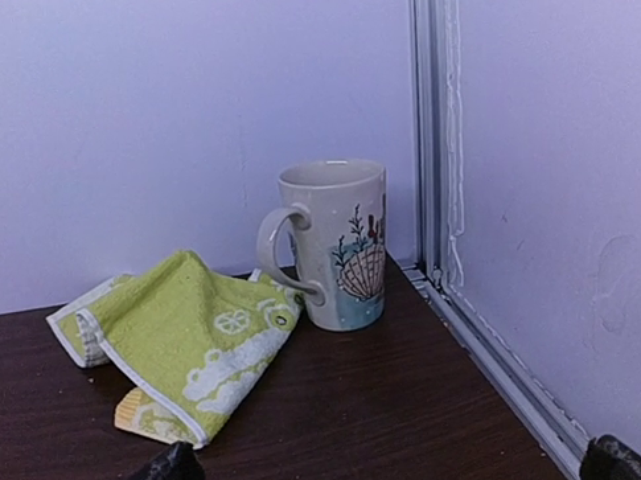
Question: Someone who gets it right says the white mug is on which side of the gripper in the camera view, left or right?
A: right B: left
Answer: B

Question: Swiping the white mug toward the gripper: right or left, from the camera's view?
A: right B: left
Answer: A

